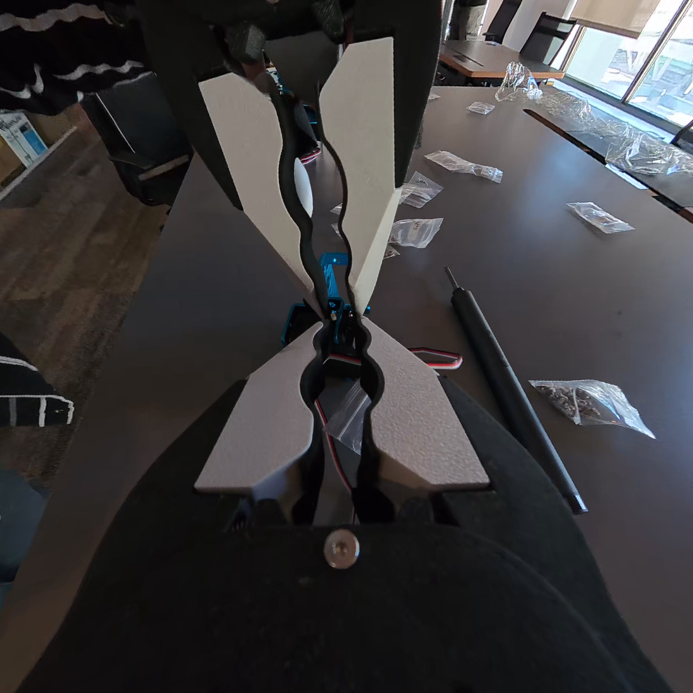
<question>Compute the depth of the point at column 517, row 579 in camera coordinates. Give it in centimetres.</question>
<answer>Roughly 4.7cm from the viewpoint.</answer>
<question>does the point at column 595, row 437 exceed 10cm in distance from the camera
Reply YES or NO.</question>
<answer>YES.</answer>
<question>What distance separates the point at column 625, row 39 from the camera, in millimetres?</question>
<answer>It's 3092mm away.</answer>
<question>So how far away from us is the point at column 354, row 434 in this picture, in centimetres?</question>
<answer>About 15.0cm from the camera.</answer>
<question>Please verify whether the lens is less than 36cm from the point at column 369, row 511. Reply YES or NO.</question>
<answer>YES.</answer>
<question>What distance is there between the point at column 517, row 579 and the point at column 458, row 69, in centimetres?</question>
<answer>Estimated: 315.4cm.</answer>
